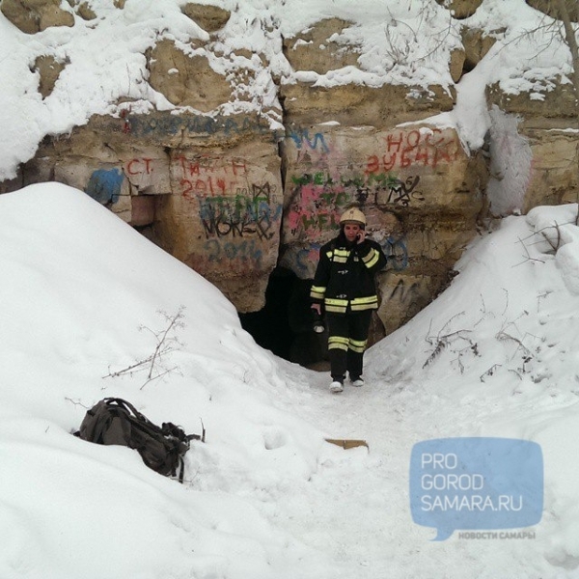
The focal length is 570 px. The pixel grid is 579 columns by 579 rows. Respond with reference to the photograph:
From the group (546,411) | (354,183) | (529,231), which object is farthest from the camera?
(354,183)

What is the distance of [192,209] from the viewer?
21.8ft

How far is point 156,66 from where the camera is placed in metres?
6.33

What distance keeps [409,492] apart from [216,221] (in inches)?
170

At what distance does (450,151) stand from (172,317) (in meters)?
3.95

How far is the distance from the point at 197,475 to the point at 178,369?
1.02 metres

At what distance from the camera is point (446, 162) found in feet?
22.1

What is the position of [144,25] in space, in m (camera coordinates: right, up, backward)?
(-1.61, 2.93, -6.34)

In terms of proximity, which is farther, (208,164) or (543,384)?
(208,164)

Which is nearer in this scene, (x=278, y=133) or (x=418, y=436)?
(x=418, y=436)

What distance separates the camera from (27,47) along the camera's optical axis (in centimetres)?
635

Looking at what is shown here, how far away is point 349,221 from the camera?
5.47m

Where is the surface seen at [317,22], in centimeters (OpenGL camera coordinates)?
(32, 314, -672)

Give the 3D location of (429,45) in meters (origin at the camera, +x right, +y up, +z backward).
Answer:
(1.67, 2.90, -6.81)

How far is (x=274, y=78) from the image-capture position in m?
6.71

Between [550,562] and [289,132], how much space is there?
5.37m

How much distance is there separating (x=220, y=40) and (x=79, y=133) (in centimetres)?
192

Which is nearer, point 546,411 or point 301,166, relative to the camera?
point 546,411

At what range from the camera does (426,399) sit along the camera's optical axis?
4633 millimetres

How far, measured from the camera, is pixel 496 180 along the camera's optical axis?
702 centimetres

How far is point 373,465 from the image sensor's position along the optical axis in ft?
11.6

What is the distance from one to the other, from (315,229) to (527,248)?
2500mm

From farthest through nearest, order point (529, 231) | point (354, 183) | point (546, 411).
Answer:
point (354, 183), point (529, 231), point (546, 411)
